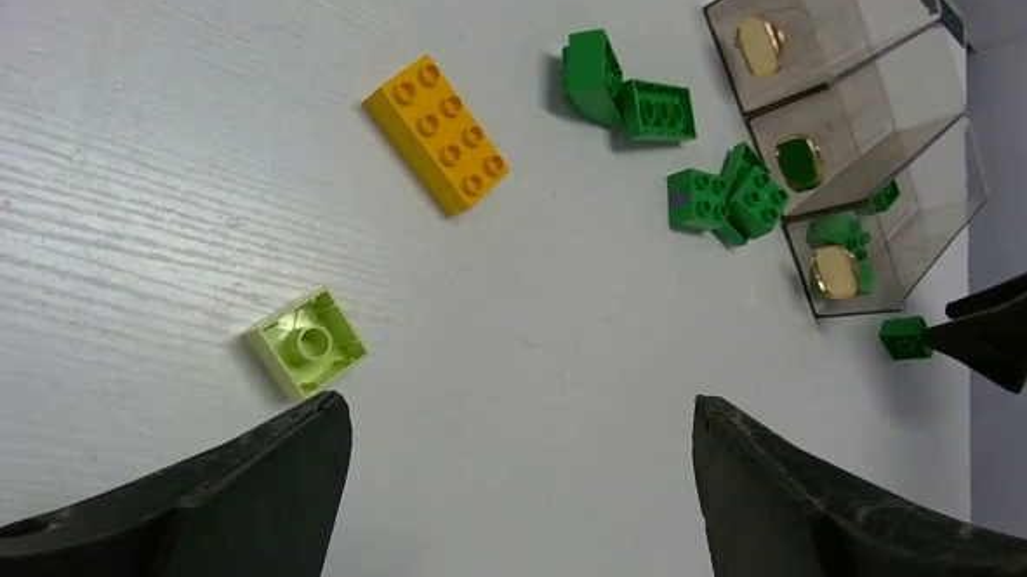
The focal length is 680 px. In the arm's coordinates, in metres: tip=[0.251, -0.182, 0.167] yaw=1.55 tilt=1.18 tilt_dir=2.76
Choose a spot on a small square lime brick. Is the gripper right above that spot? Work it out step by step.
Small square lime brick: pixel (310, 341)
Going straight down, the gripper lands at: (274, 423)
Error right in the image: about 0.006 m
Error up in the image: about 0.032 m
Image right, in the arm's axes = (cos(yaw), sin(yaw)) = (cos(1.55), sin(1.55)) = (0.021, 1.000)
Image up, in the arm's axes = (-sin(yaw), cos(yaw)) = (-1.000, 0.021)
Move = error right * image right + error up * image up = 0.006 * (0.021, 1.000) + 0.032 * (-1.000, 0.021) = (-0.032, 0.007) m
Goal = tip + move = (0.251, -0.182) + (-0.032, 0.007) = (0.219, -0.175) m
Distance to move = sqrt((-0.032)^2 + 0.007^2) = 0.033 m
Lined up (within 0.02 m)? 0.033 >= 0.02, so no
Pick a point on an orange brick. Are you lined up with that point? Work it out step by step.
Orange brick: pixel (438, 134)
Going straight down, the gripper lands at: (274, 423)
Error right in the image: about 0.053 m
Error up in the image: about 0.127 m
Image right, in the arm's axes = (cos(yaw), sin(yaw)) = (cos(1.55), sin(1.55)) = (0.021, 1.000)
Image up, in the arm's axes = (-sin(yaw), cos(yaw)) = (-1.000, 0.021)
Move = error right * image right + error up * image up = 0.053 * (0.021, 1.000) + 0.127 * (-1.000, 0.021) = (-0.126, 0.056) m
Goal = tip + move = (0.251, -0.182) + (-0.126, 0.056) = (0.125, -0.126) m
Distance to move = sqrt((-0.126)^2 + 0.056^2) = 0.138 m
Lined up (within 0.02 m)? 0.138 >= 0.02, so no
